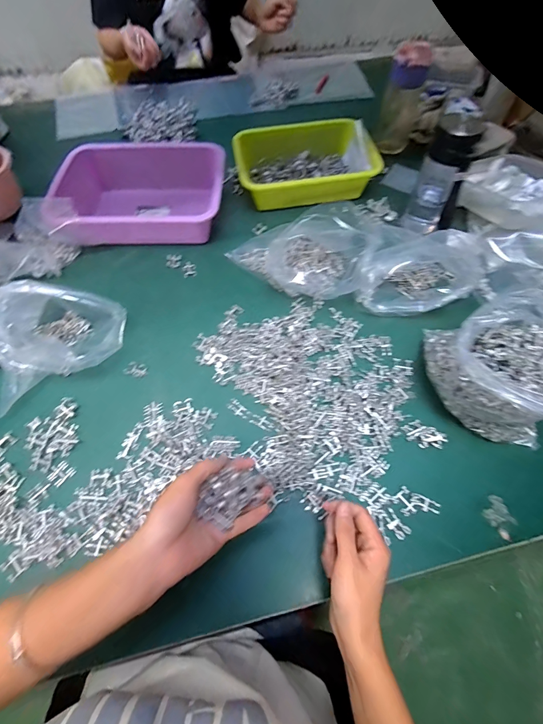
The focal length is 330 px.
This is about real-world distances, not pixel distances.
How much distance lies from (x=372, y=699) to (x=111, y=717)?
0.204m

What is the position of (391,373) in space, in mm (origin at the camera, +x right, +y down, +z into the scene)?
(174, 16, 477)

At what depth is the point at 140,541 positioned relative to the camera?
0.263 meters

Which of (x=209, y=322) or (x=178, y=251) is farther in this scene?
(x=178, y=251)

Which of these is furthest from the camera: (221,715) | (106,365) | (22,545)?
(106,365)

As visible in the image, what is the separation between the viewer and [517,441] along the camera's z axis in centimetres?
42.2

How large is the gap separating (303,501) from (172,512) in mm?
176

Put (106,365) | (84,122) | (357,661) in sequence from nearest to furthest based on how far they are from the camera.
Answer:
(357,661), (106,365), (84,122)

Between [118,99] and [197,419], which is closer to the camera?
[197,419]

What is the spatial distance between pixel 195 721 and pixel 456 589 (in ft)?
3.597

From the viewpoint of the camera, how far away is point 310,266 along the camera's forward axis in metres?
0.533

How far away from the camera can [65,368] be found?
0.493 metres

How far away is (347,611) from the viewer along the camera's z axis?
0.932ft

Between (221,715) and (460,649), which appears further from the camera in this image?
(460,649)

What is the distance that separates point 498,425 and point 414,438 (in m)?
0.097

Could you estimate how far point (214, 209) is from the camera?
54.8 centimetres

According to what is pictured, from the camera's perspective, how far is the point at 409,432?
1.419 feet

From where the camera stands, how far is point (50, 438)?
0.444 meters

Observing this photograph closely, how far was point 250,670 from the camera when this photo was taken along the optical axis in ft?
1.109

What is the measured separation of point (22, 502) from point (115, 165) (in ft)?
1.994

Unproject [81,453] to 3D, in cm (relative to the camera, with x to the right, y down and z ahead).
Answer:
(-25.5, 12.2, 43.8)

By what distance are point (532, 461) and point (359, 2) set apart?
6.639 ft

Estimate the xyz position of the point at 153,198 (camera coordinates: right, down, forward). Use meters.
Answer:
(-0.248, -0.343, 0.686)
